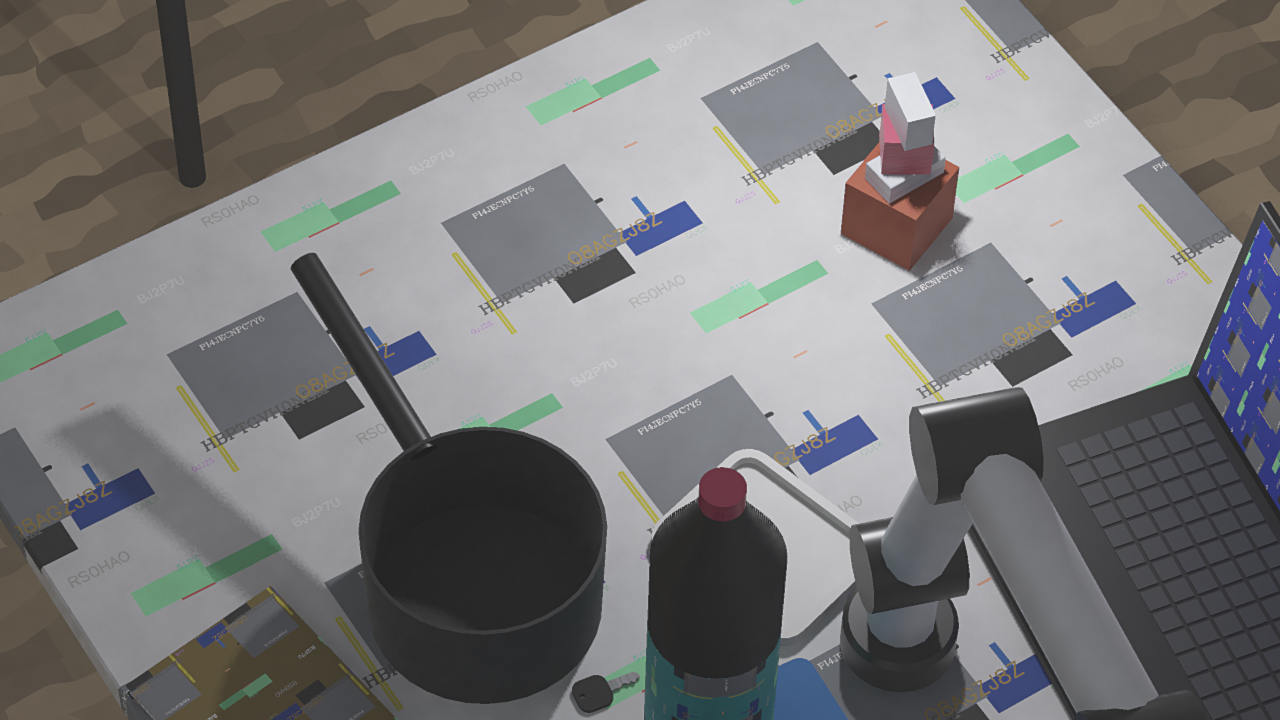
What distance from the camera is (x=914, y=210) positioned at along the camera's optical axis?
2785 mm

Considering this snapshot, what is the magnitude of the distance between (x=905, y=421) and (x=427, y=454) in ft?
1.19

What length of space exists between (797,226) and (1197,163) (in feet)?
3.90

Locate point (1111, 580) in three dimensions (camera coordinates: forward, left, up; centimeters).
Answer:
(265.6, -33.2, -15.5)

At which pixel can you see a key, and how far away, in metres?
(599,690), 2.606 metres

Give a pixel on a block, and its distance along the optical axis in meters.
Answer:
(910, 111), 2.725 meters

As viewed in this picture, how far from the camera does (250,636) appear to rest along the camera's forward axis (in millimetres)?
2618

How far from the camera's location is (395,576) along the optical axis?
2.66m

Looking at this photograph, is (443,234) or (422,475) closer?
(422,475)

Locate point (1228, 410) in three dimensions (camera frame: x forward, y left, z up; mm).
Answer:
(2720, -425, -36)

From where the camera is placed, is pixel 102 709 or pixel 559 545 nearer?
pixel 559 545

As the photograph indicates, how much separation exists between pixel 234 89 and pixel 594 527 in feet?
4.82

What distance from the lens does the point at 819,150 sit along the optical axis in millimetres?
2897

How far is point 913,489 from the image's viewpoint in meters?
2.39

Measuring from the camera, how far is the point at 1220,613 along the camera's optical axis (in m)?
2.64

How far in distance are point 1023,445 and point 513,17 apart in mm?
1854

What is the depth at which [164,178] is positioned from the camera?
3.90 m

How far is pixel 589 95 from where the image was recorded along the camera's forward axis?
2925 millimetres

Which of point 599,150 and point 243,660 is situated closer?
point 243,660
